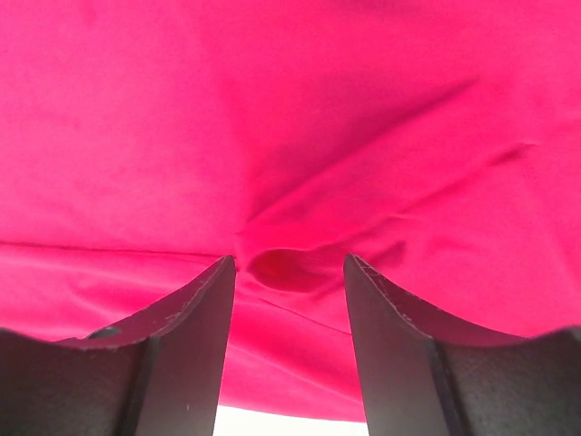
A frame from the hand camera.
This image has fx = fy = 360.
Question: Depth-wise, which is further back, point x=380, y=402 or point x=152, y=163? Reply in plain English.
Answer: Of point x=380, y=402 and point x=152, y=163, the camera is farther from point x=152, y=163.

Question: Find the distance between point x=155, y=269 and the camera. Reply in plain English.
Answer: The z-distance from the camera to point x=155, y=269 is 0.235 m.

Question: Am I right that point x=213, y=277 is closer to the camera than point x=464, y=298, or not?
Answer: yes

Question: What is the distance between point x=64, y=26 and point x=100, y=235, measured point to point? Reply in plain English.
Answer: The Euclidean distance from point x=64, y=26 to point x=100, y=235 measures 0.128 m.

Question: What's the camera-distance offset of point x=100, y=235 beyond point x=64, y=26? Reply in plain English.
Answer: Relative to the camera, point x=100, y=235 is deeper than point x=64, y=26 by 0.046 m.

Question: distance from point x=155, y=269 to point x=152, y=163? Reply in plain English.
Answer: Point x=152, y=163 lies at a distance from point x=155, y=269 of about 0.071 m.

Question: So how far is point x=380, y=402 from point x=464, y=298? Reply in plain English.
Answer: Going straight from point x=380, y=402 to point x=464, y=298 covers 0.119 m.

